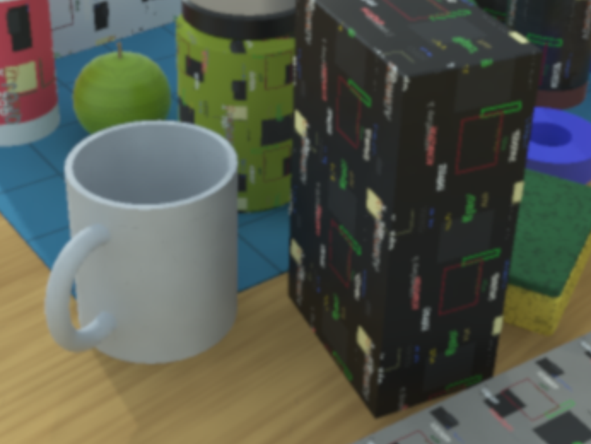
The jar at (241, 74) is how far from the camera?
roughly 562 mm

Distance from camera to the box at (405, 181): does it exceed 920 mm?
no

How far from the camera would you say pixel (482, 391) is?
roughly 480 mm

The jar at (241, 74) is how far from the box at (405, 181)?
roughly 172 mm

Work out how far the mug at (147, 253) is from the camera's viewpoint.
roughly 478 mm

